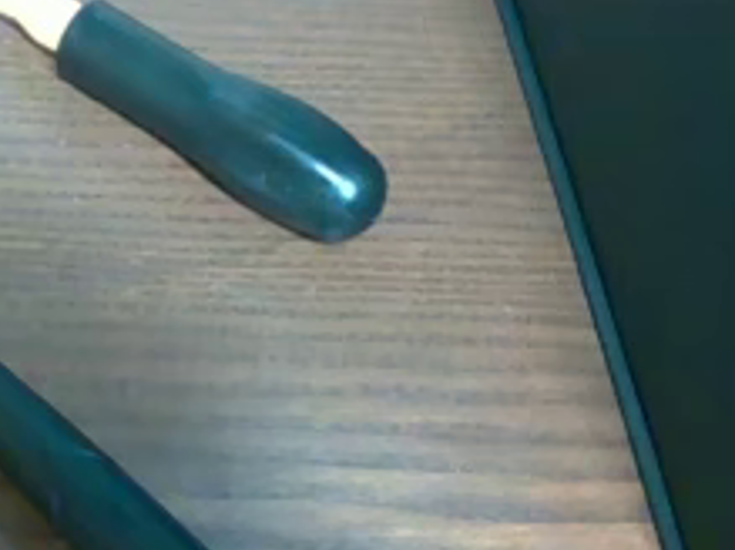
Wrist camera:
Question: Relative to the camera, is the spot at pixel x=538, y=206 nearer than the spot at pixel x=575, y=534? True or false?
Answer: false

Question: Relative to the camera, is the spot at pixel x=270, y=286 nearer than the spot at pixel x=125, y=464? True or false?
Answer: false

Question: Relative to the camera, is the spot at pixel x=424, y=182 nearer than the spot at pixel x=41, y=353? True or false?
Answer: false

Question: How far is the spot at pixel x=538, y=206 located from the spot at pixel x=270, y=286 in centimeters? Use a full sentence.
Answer: As the crow flies, the spot at pixel x=538, y=206 to the spot at pixel x=270, y=286 is 6.6 cm.

Question: So how far away from us is the spot at pixel x=203, y=25 in this picture in centimeters? Use a full sentence.
Answer: From the lens, the spot at pixel x=203, y=25 is about 26.0 cm away.

